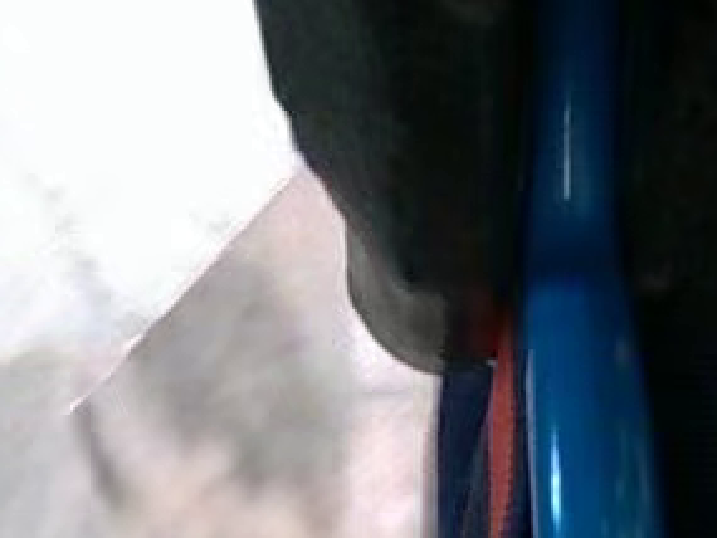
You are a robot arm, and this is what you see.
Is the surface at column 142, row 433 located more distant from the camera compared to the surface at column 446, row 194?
Yes.

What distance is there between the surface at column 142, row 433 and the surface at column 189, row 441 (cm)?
3 cm.

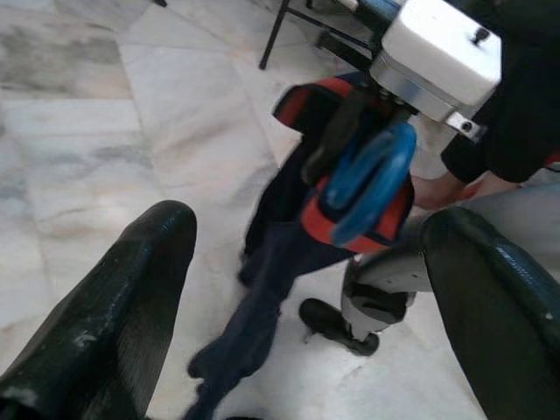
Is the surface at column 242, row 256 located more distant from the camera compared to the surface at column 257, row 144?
No.

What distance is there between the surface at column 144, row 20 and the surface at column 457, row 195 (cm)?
109 cm.

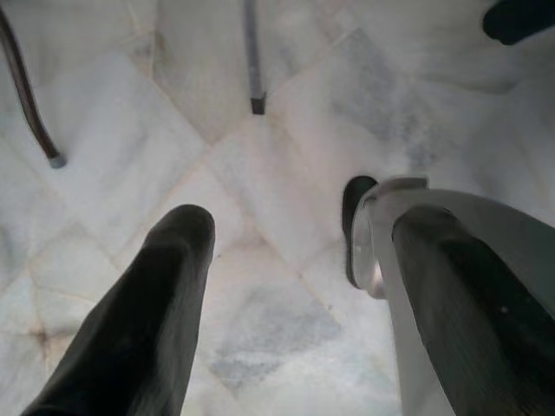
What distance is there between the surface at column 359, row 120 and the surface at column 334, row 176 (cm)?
10 cm.

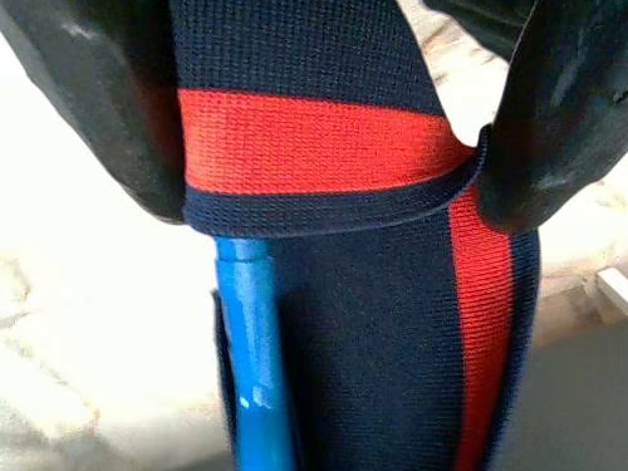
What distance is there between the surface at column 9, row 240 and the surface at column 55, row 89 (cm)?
88 cm.

